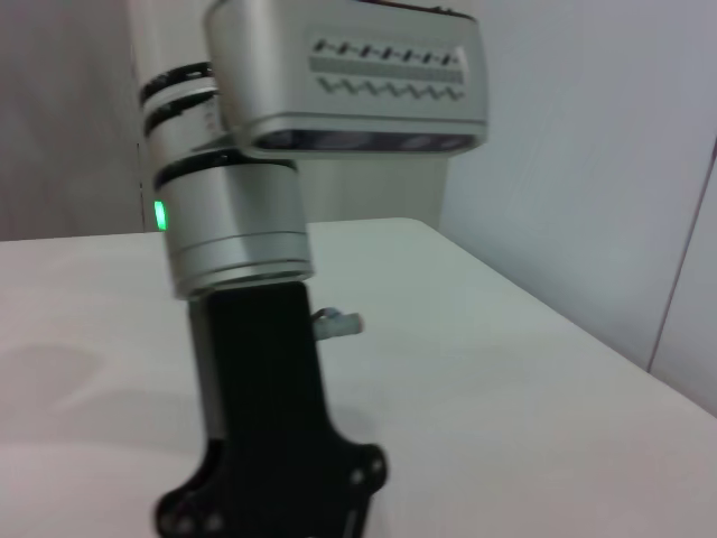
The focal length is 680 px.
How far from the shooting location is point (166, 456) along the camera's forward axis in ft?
1.42

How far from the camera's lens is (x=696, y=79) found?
1.889 feet

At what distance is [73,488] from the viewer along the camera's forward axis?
399mm

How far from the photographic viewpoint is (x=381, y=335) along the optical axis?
604 mm

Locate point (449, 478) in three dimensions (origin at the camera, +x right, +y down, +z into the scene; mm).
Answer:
(54, 133, 437)

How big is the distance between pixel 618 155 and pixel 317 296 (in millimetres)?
321

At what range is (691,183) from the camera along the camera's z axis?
58.6cm

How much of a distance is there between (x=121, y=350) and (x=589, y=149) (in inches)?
19.01

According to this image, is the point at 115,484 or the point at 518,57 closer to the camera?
the point at 115,484

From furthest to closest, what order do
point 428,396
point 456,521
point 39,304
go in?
point 39,304, point 428,396, point 456,521

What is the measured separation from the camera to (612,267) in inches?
26.51

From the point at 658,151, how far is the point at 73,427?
528 mm

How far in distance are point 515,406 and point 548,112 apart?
1.193 ft

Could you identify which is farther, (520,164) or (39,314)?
(520,164)

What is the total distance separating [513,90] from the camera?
0.79 metres

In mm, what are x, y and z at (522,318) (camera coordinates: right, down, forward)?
(153, 47, 665)

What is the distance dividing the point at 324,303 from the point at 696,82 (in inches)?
14.91

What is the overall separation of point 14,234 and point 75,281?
3.929ft

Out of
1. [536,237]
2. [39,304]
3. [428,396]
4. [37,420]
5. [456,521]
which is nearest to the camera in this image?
[456,521]

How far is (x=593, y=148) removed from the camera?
68.7 centimetres

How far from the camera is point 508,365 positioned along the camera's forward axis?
577mm

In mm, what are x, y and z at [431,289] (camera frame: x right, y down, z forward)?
(69, 19, 707)

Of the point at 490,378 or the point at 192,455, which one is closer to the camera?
the point at 192,455
